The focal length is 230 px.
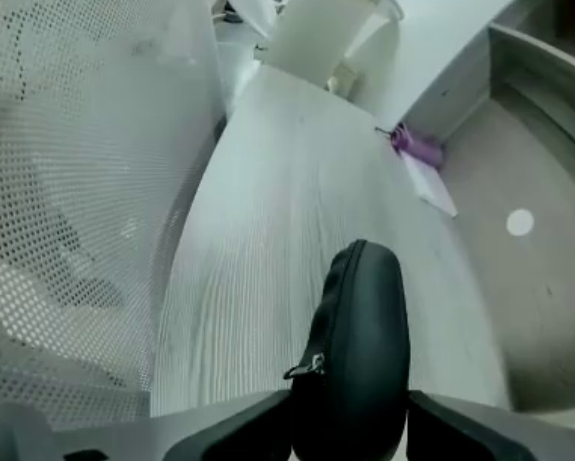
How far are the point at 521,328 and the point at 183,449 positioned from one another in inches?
17.01

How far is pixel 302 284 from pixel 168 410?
134mm

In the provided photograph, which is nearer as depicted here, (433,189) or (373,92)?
(433,189)

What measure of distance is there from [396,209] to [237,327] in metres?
0.282

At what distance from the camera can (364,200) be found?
0.304 metres

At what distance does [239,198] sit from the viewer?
0.227m

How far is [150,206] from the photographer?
0.249 meters

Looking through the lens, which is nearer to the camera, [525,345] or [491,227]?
[525,345]

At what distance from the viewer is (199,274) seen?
0.170 m

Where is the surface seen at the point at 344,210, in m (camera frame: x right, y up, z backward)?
(0.068, 0.025, -0.274)

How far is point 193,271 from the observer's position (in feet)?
0.558

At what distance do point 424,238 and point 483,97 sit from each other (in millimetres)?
407

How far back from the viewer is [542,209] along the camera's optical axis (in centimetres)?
23.3

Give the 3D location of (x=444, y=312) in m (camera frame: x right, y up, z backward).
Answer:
(0.197, -0.099, -0.230)

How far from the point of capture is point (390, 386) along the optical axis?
7.5 cm

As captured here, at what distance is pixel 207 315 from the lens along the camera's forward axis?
15.3 centimetres

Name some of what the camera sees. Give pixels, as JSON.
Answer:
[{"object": "black zip glasses case", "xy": [358, 336]}, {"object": "white mesh chair", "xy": [29, 151]}]

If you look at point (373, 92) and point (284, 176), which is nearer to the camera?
point (284, 176)
